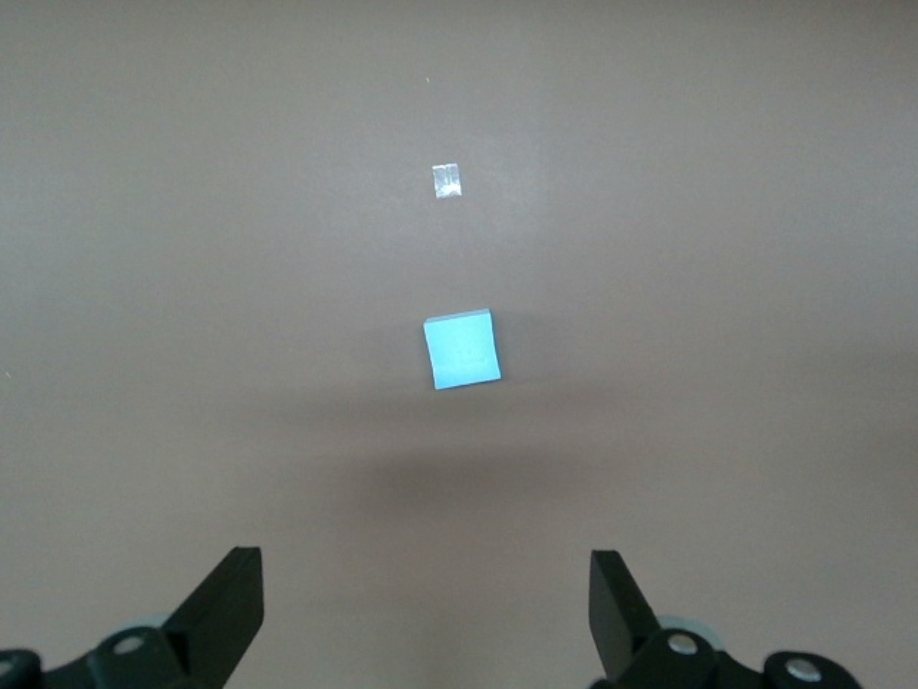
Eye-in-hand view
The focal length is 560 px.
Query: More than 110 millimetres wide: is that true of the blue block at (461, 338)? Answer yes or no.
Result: no
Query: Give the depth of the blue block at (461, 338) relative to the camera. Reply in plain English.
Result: The camera is separated from the blue block at (461, 338) by 493 millimetres.
